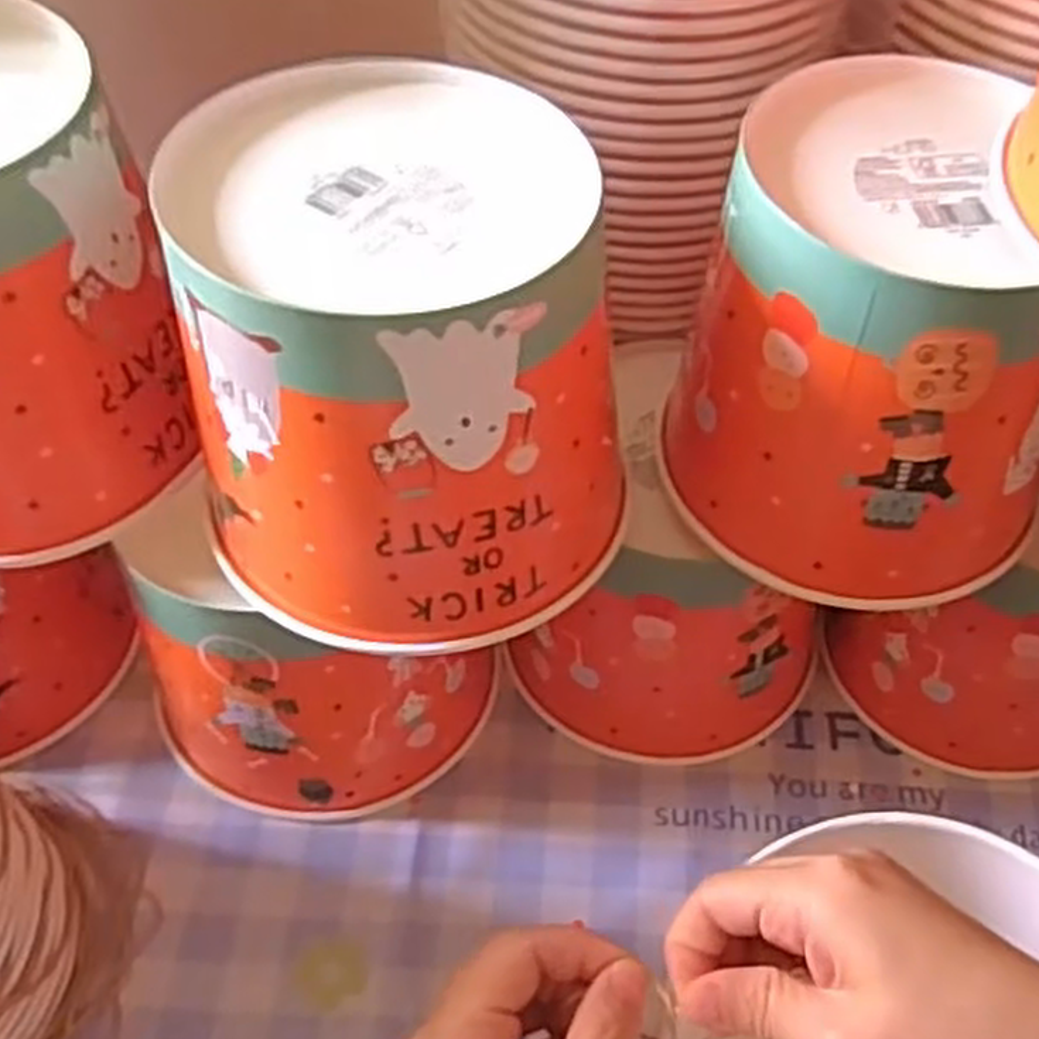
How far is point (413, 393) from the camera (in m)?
0.32
